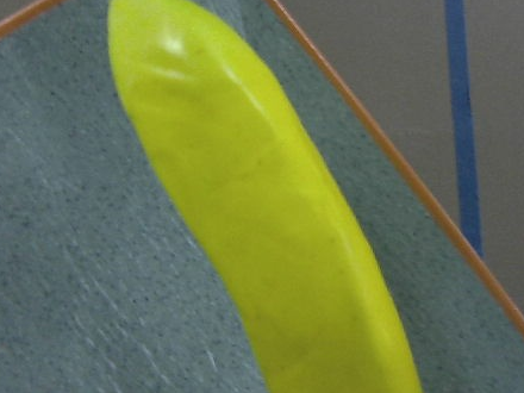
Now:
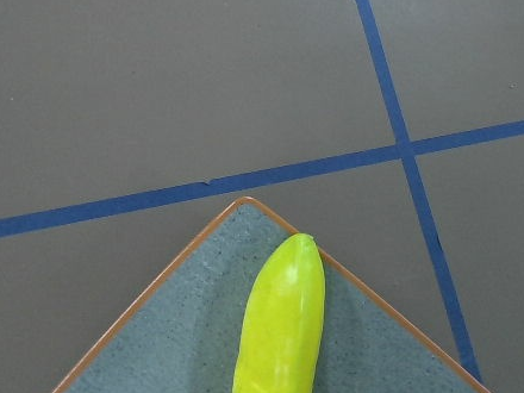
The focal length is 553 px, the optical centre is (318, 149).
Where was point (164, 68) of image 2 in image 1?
out of view
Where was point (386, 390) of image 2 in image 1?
hidden
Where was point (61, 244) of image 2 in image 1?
out of view
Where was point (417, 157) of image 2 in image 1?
out of view
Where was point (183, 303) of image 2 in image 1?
[77, 44]
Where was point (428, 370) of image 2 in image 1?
[414, 233]
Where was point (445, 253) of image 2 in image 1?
[473, 114]
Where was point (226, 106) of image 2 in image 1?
out of view
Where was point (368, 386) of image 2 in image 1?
hidden
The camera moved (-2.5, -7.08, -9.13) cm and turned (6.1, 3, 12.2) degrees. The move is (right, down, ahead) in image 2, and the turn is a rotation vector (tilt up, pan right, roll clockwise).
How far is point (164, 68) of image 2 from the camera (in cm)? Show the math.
Same point in image 1: out of view, so can't triangulate
Depth ~ 35.7 cm
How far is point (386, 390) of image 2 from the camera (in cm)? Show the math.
Same point in image 1: hidden, so can't triangulate
Depth ~ 28.5 cm
